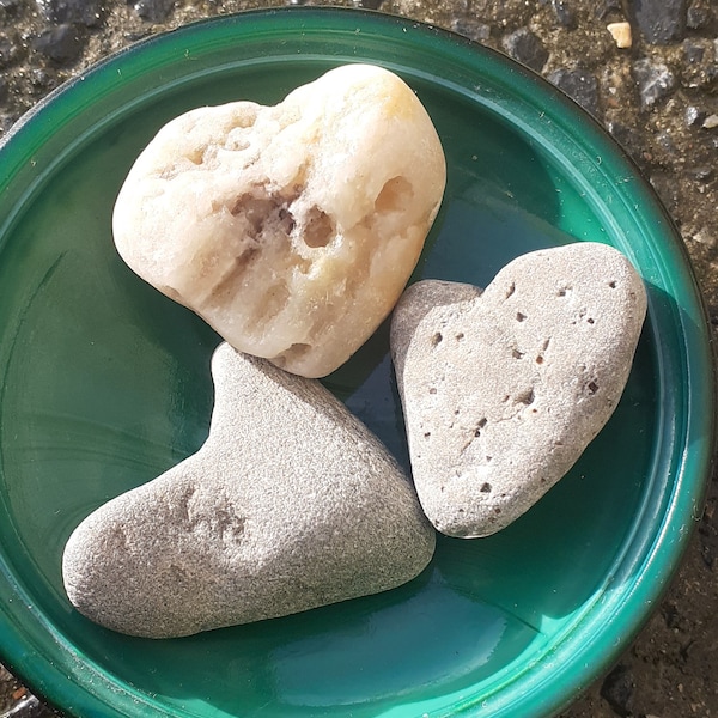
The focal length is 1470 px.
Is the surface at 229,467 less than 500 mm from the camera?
Yes

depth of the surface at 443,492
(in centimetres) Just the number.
22

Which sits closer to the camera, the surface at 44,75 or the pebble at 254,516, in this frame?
pebble at 254,516

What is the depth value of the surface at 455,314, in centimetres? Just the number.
23

